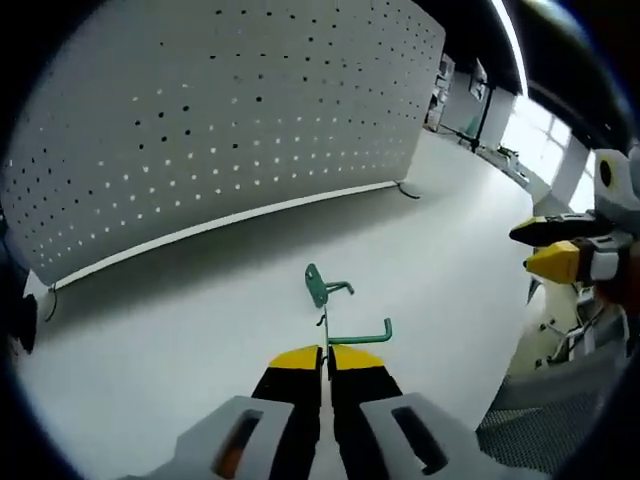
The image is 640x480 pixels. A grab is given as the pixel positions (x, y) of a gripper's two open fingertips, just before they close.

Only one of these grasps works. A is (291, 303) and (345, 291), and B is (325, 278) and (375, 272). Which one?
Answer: A

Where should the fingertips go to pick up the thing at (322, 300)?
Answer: [[302, 302], [336, 295]]

